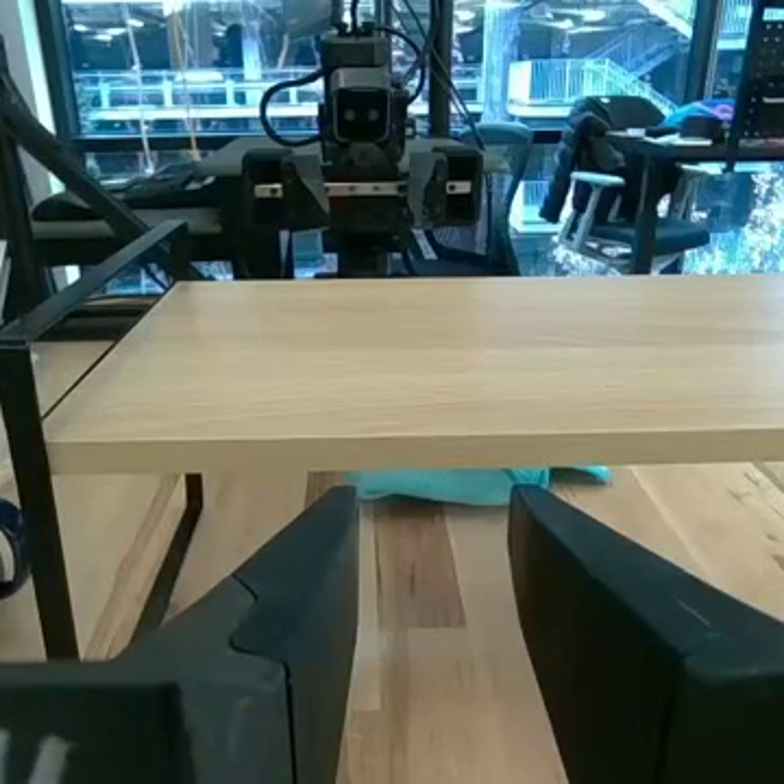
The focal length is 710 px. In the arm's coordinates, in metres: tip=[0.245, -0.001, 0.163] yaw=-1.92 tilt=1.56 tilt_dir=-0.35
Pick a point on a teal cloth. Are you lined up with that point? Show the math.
Teal cloth: at (475, 486)
Spot straight below the gripper: (432, 723)
Offset right in the image: about 0.052 m
Offset up in the image: about 0.292 m
Image right, in the arm's axes = (cos(yaw), sin(yaw)) = (cos(-1.92), sin(-1.92)) = (-0.342, -0.940)
Image up, in the arm's axes = (-sin(yaw), cos(yaw)) = (0.940, -0.342)
Move = offset right * image right + offset up * image up = 0.052 * (-0.342, -0.940) + 0.292 * (0.940, -0.342) = (0.257, -0.149) m
Target = tip + move = (0.245, -0.001) + (0.257, -0.149) = (0.502, -0.150) m
Distance to move = sqrt(0.257^2 + (-0.149)^2) = 0.297 m
Lined up (within 0.02 m)? 0.297 >= 0.02, so no
